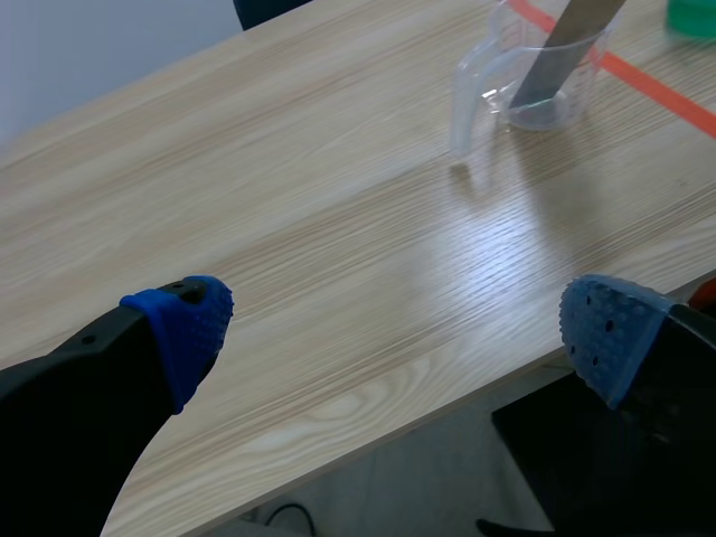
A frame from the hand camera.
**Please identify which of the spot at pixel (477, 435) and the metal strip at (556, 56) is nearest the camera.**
The metal strip at (556, 56) is in front.

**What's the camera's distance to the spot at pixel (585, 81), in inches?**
About 13 inches.

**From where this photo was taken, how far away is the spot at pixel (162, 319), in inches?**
It's roughly 3 inches from the lens.

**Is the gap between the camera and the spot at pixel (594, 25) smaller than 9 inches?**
nope

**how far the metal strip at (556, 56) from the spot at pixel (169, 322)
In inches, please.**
I get 13 inches.

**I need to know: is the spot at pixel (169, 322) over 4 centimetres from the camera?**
yep

